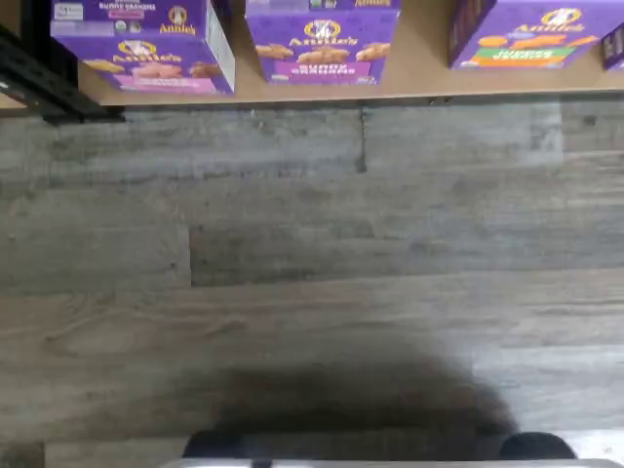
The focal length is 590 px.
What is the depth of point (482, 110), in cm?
79.2
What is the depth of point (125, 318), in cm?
78.2
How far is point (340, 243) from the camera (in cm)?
78.2
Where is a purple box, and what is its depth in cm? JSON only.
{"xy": [310, 41], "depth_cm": 58.1}
